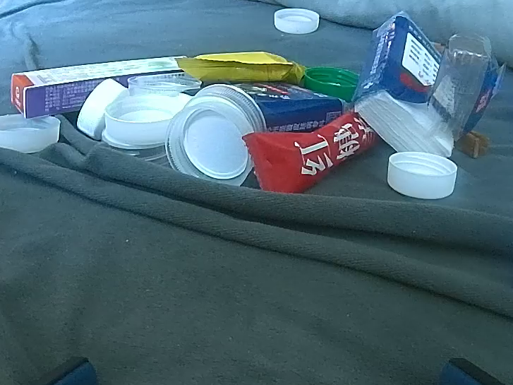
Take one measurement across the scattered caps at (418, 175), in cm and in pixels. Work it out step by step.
Real size ≈ 3.2 cm
Edge pixels: (386, 170), (455, 181)
Apparent size = √((455 − 386)² + (181 − 170)²) = 70 px
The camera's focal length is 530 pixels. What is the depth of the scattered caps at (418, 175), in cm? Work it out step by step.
Depth = focal length × real size / apparent size = 530 × 3.2 / 70 = 24.2 cm
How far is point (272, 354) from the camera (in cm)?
15.7
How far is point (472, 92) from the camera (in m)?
0.222
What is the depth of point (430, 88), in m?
0.245
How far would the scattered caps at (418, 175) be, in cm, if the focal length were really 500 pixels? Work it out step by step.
Depth = focal length × real size / apparent size = 500 × 3.2 / 70 = 22.9 cm
